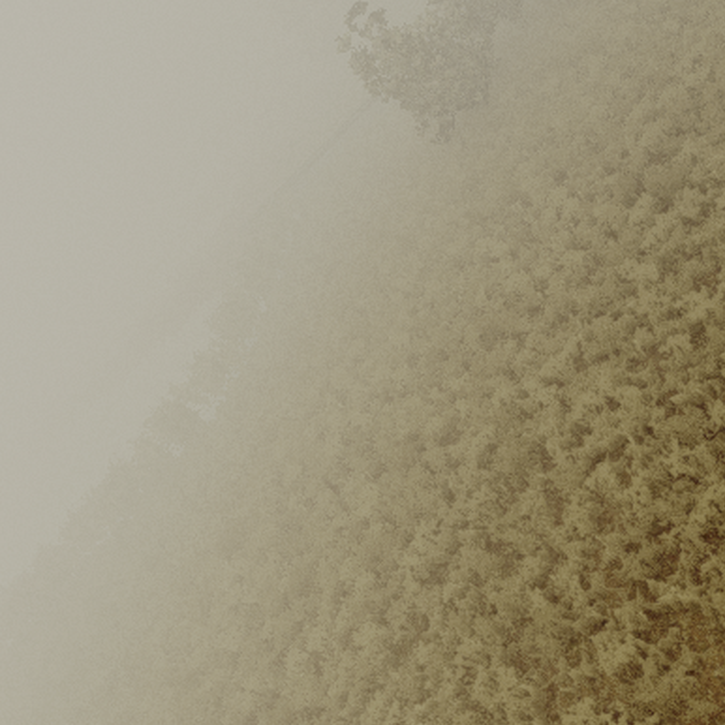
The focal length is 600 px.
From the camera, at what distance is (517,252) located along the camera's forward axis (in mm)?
14599

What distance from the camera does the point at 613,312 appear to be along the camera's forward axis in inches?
415

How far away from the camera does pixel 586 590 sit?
7.55 meters

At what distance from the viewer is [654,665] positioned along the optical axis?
6.34 m

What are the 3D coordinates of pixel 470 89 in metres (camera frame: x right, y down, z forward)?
(3.79, -9.36, 20.58)

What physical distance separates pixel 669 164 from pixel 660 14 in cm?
686

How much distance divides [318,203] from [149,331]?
23486mm

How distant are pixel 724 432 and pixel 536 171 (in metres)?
10.7

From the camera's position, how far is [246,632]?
14026mm

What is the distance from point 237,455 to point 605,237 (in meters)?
13.3

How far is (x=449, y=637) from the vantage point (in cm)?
908

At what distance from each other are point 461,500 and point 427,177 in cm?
1460

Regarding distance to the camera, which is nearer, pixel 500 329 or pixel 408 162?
pixel 500 329

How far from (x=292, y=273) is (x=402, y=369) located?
15162 millimetres

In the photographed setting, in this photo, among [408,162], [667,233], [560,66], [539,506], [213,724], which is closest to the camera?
[539,506]

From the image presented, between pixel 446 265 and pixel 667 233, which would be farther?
pixel 446 265

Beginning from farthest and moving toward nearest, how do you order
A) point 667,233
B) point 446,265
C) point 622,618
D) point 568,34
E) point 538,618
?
point 568,34, point 446,265, point 667,233, point 538,618, point 622,618

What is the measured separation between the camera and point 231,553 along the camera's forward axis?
665 inches

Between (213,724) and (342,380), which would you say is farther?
(342,380)

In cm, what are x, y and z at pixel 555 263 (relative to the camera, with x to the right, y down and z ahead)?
(426, -216, 1284)

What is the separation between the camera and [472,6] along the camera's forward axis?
72.4ft
